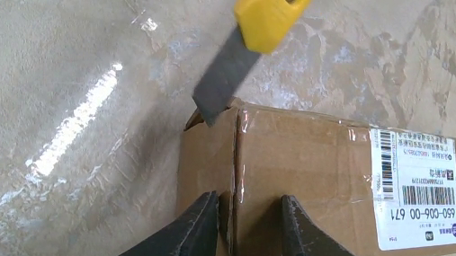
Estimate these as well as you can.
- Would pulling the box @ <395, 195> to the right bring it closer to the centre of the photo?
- No.
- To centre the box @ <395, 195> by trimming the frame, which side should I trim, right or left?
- Left.
